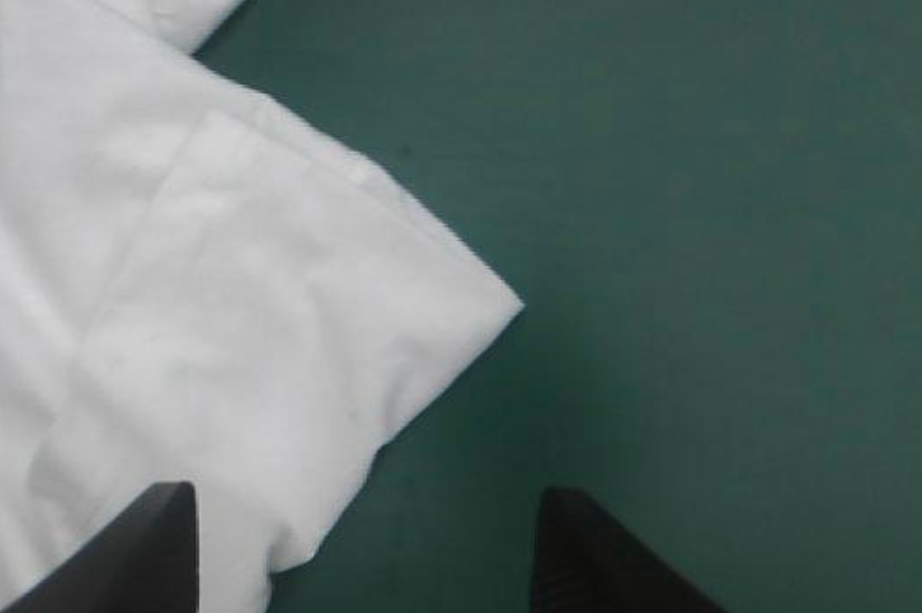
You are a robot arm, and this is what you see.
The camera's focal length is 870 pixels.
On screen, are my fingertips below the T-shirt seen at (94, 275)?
yes
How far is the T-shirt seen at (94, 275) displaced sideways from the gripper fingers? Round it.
left: 9 centimeters
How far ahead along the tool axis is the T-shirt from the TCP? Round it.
17 centimeters
